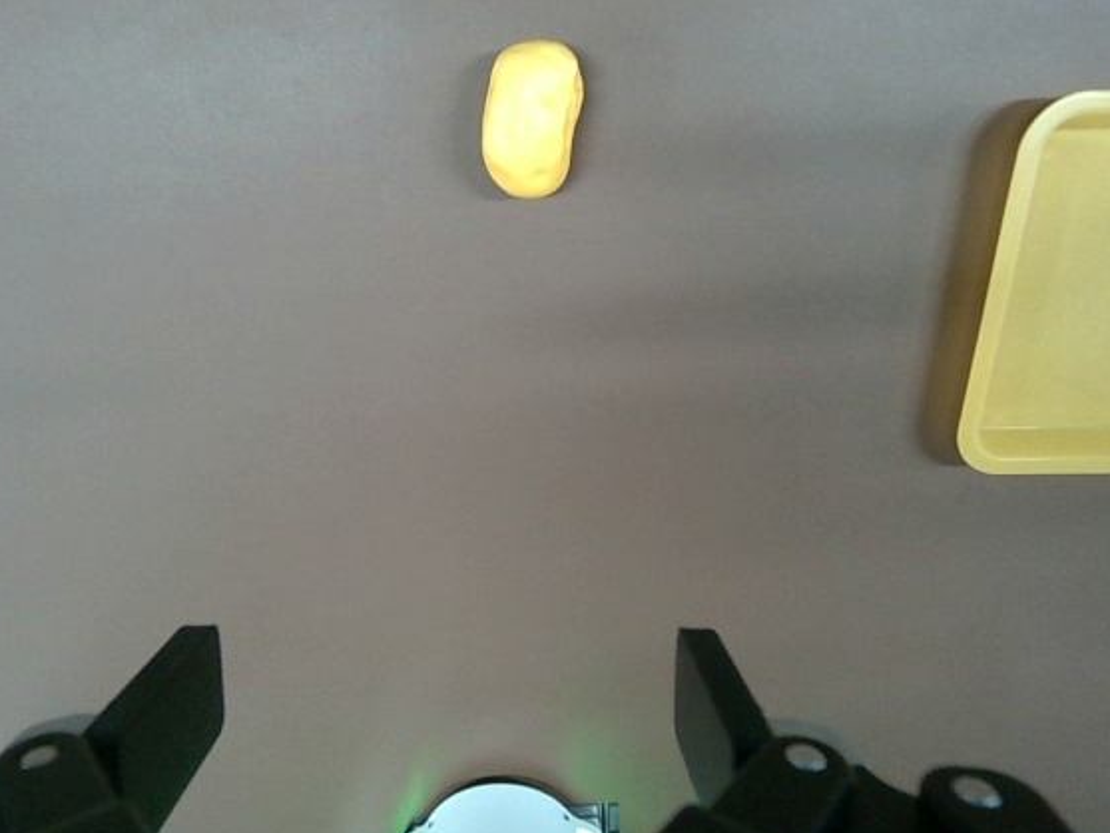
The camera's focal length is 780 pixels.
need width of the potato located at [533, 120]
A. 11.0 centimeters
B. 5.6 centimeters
B

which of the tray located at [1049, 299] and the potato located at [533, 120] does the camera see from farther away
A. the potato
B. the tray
B

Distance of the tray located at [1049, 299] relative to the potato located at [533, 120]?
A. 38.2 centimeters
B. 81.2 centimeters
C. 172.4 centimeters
A

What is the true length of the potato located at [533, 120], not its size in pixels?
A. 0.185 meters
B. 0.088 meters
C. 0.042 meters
B

